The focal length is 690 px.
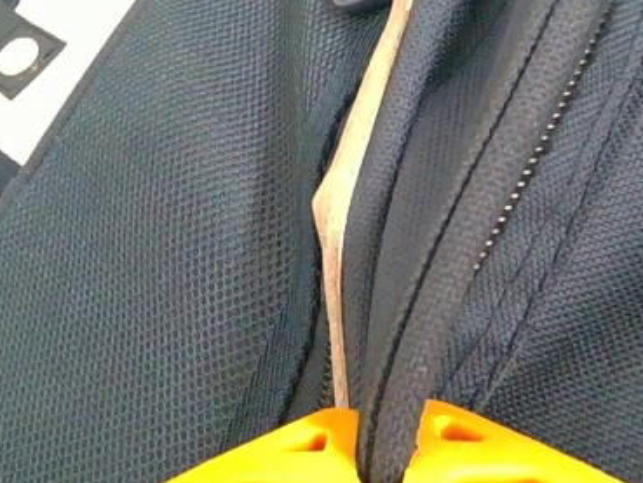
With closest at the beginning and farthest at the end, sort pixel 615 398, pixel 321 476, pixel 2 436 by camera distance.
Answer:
pixel 321 476, pixel 615 398, pixel 2 436

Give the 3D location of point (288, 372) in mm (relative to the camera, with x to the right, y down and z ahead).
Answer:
(-6, 24, 129)

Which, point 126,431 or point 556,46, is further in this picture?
point 126,431

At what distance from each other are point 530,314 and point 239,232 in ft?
0.192

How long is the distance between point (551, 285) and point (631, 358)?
16 mm

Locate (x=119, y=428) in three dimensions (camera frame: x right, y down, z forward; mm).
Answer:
(-38, 35, 136)

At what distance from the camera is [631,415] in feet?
0.333

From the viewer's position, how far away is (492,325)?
107 millimetres

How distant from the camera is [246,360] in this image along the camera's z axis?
0.131 meters

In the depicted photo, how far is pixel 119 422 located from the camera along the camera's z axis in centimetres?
13.7

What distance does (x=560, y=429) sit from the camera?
0.346ft

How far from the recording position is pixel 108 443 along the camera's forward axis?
5.36 inches

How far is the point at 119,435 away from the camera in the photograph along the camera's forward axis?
0.446 ft

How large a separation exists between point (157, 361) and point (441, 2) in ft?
0.281

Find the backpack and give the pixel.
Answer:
[136, 264]

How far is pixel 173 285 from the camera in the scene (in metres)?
0.140

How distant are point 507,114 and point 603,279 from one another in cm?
3.7

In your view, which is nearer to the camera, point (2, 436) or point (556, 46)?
point (556, 46)
